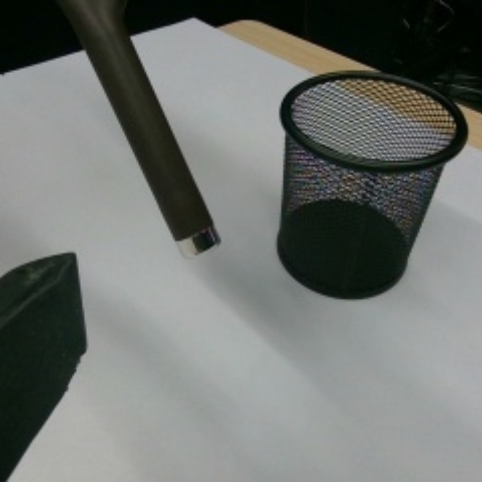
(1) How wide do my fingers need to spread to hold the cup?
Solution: It measures about 0.079 metres.
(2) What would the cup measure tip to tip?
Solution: Maybe 0.125 metres.
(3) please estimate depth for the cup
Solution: Estimated at 0.253 metres.
